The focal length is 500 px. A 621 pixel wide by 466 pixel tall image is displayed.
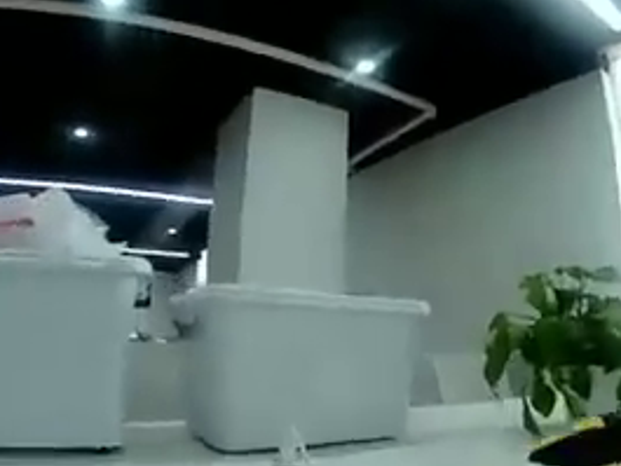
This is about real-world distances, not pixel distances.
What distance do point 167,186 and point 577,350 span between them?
4.996m

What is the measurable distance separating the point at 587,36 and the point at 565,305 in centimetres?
265.5

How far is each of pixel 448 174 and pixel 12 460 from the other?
3.653 metres

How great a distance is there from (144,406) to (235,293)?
491 millimetres

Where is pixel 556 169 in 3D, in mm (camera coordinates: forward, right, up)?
(2836, 1519, 454)

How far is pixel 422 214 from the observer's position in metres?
3.969

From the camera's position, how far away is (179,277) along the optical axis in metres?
5.720

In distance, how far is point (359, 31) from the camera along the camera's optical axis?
308.6cm

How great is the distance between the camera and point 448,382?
1.411 metres

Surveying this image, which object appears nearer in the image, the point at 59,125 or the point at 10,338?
the point at 10,338

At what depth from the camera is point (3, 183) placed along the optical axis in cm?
458.6

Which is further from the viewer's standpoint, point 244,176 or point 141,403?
point 244,176

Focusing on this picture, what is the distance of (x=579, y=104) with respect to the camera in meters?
2.730

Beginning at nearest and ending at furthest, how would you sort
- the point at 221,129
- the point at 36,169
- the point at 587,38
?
the point at 587,38 → the point at 221,129 → the point at 36,169

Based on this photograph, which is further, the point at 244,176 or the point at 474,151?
the point at 474,151

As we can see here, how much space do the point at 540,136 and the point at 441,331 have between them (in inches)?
62.25

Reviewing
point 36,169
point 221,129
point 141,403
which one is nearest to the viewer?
point 141,403

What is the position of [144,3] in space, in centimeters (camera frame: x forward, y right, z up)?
(280.5, -107.6, 150.0)

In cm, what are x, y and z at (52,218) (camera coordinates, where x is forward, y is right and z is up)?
(62.8, -36.0, 3.5)

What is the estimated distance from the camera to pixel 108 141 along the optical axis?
4.458m

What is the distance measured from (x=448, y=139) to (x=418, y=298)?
4.315 feet

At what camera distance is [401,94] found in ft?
11.533

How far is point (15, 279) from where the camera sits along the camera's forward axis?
0.582 metres
